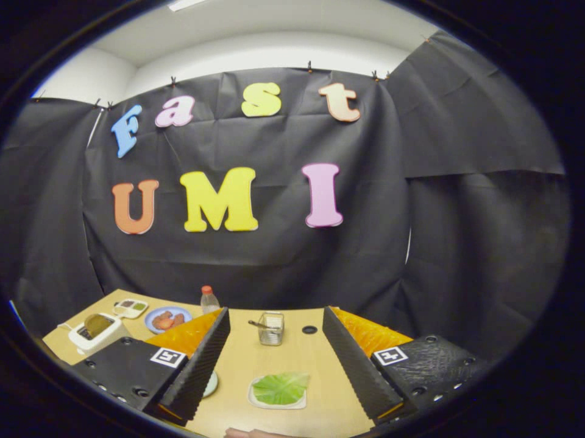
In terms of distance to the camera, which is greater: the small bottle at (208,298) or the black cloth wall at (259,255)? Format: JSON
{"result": "black cloth wall"}

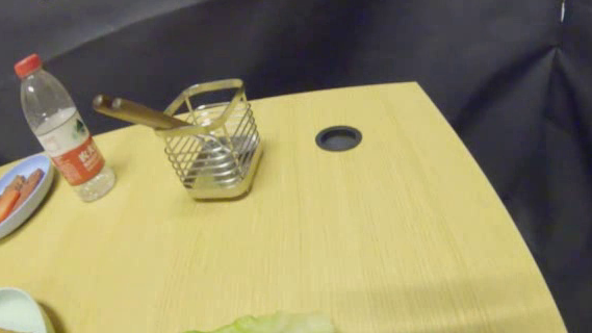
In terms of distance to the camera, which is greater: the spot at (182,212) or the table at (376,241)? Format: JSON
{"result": "spot at (182,212)"}

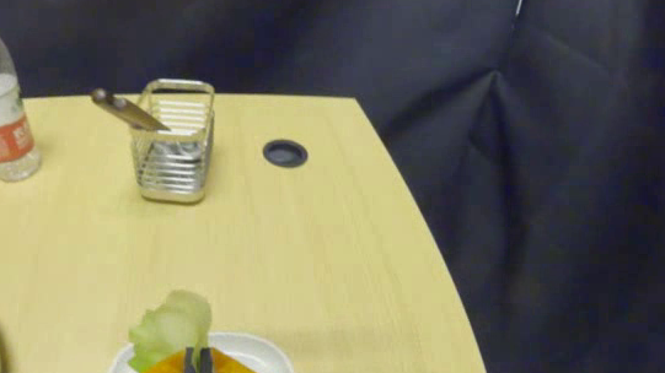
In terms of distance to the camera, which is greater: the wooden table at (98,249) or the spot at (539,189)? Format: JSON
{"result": "spot at (539,189)"}

